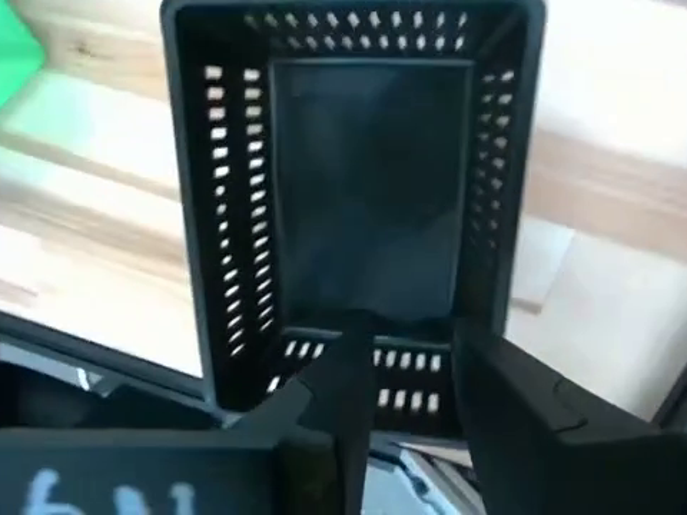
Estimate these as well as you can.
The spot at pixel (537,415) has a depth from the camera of 60 mm.
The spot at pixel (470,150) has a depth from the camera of 181 mm.
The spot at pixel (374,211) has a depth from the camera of 201 mm.
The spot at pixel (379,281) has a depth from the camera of 211 mm.
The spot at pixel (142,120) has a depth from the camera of 234 mm.
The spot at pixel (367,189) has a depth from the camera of 198 mm.
